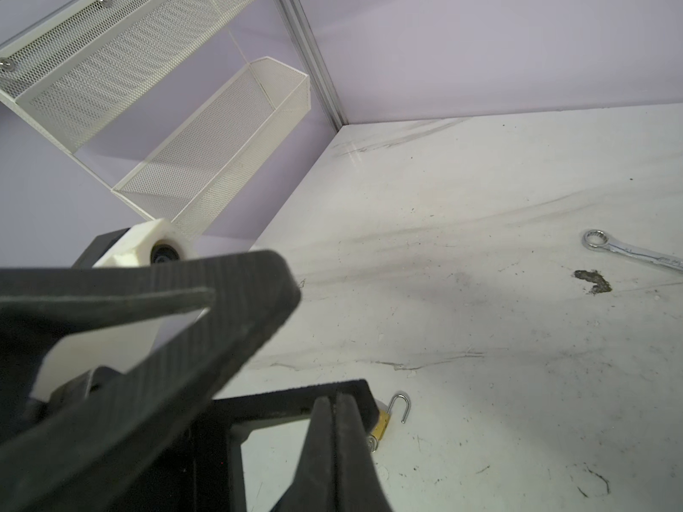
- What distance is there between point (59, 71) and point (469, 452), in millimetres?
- About 508 millimetres
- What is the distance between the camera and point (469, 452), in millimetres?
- About 265 millimetres
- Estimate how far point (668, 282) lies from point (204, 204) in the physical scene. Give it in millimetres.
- About 518 millimetres
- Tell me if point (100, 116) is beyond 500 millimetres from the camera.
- No
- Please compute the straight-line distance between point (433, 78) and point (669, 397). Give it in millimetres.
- About 529 millimetres
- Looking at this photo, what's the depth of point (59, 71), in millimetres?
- About 262 millimetres
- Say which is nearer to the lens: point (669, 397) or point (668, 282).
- Point (669, 397)
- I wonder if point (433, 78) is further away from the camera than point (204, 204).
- Yes
